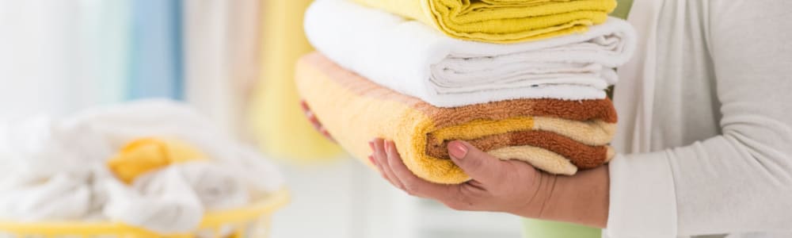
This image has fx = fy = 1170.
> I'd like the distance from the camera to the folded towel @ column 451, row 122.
About 107.6 cm.
